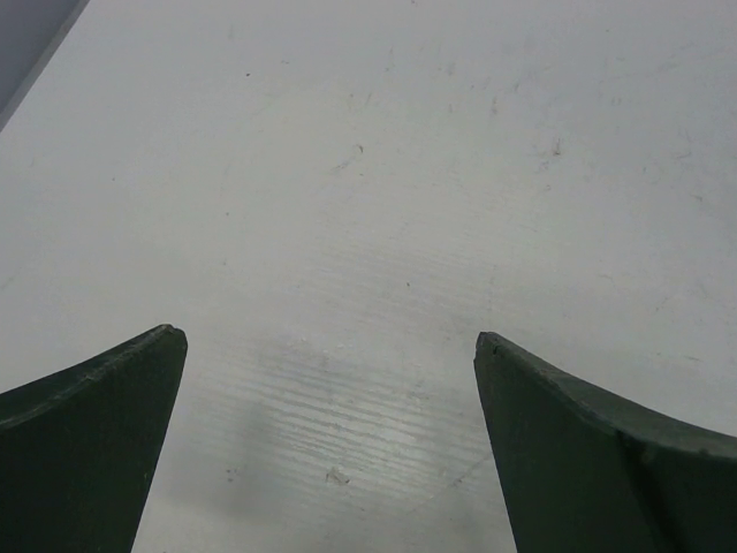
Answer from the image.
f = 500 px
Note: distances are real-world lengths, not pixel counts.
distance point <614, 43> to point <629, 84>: 3.1 centimeters
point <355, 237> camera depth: 23.5 centimeters
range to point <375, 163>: 25.2 centimeters
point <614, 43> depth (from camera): 28.2 centimeters
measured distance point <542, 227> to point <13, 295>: 25.1 centimeters
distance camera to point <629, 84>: 27.0 centimeters
